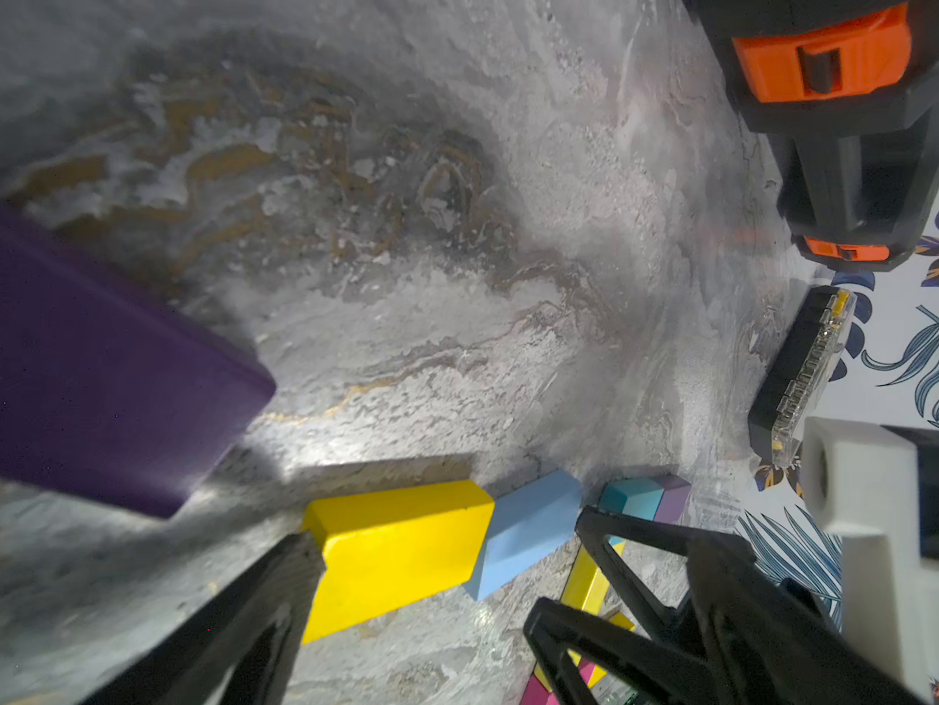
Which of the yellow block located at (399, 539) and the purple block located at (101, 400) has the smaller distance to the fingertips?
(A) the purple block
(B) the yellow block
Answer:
(B)
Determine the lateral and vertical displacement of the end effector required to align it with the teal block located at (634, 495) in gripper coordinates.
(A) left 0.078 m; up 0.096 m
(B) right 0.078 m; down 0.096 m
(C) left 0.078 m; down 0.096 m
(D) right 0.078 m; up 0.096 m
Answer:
(B)
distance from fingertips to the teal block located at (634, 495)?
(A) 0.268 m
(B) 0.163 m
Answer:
(B)
